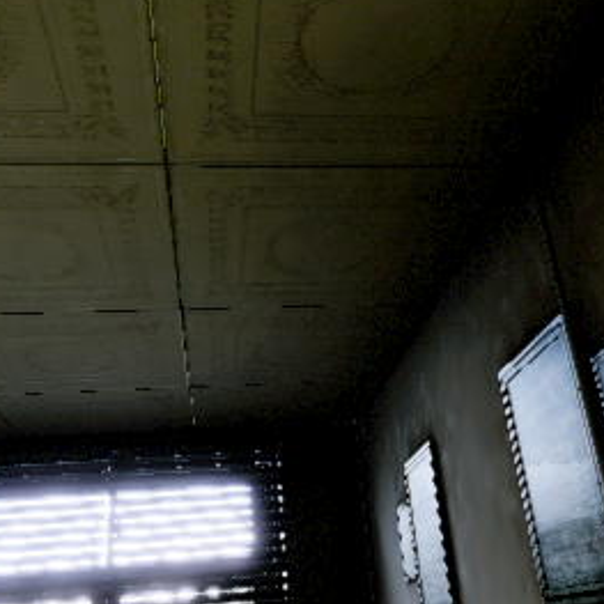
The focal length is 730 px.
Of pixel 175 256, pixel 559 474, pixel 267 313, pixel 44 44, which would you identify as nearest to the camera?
pixel 44 44

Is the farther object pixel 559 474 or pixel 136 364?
pixel 136 364

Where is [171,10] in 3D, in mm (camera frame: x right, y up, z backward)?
(-273, 618, -1529)

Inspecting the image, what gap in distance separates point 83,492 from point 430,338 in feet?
7.85

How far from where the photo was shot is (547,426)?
79.8 inches

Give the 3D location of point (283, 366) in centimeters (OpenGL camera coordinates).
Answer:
(-8, -31, -365)

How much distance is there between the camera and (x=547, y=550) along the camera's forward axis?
206cm

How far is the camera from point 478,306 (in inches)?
101

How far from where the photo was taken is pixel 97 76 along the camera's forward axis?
1701 millimetres

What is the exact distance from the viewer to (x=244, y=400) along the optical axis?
4133 millimetres

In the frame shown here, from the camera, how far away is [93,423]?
4.32 metres

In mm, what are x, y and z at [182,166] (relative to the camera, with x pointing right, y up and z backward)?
(-329, 384, -2049)

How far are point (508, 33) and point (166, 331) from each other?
1.97 meters

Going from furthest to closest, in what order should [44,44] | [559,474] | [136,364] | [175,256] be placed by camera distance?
[136,364] > [175,256] > [559,474] > [44,44]

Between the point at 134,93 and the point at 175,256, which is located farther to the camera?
the point at 175,256

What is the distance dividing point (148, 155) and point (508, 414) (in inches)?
52.3

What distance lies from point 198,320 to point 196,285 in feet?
1.08

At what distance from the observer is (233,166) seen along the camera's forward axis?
2.07 metres

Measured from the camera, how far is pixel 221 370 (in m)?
3.65

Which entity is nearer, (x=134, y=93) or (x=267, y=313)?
(x=134, y=93)

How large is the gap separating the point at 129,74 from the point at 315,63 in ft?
1.42

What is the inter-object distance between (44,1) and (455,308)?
6.09ft

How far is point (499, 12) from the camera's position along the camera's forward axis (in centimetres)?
158
